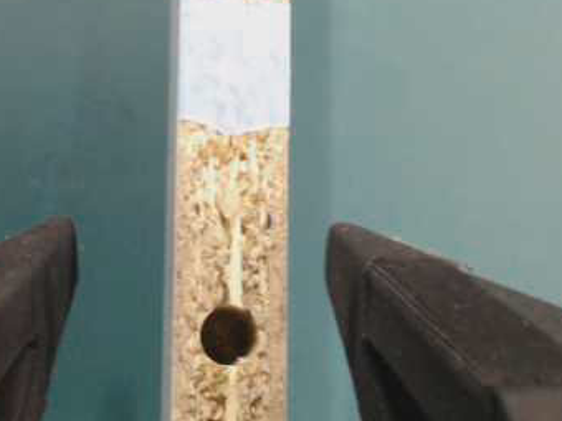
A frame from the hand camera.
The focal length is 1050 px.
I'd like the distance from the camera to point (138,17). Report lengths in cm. approximately 17.5 centimeters
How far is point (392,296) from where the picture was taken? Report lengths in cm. approximately 11.3 centimeters
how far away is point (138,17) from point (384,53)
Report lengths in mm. approximately 42 millimeters
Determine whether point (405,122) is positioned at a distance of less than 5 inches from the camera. no
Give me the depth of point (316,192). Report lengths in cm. approximately 17.6 centimeters
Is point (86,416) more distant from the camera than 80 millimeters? yes
